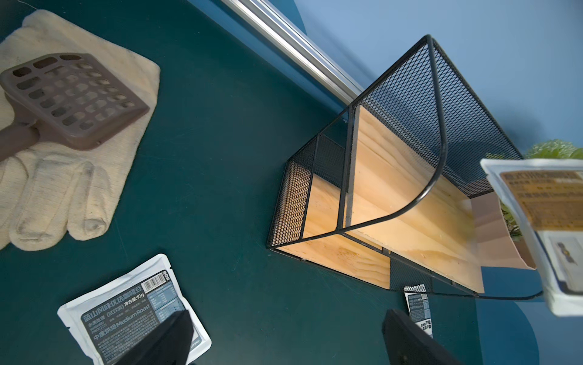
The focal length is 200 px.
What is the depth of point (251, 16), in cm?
31.8
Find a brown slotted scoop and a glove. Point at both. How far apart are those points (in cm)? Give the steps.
Brown slotted scoop: at (75, 98), depth ≈ 22.0 cm
Glove: at (63, 189), depth ≈ 21.0 cm
Offset across the image ≈ 9.2 cm
Depth offset = 22.0 - 21.0 = 1.0 cm
Straight-line distance = √(offset across the image² + depth offset²) = √(9.2² + 1.0²) = 9.3 cm
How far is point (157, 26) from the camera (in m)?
0.312
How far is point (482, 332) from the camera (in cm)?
58.5
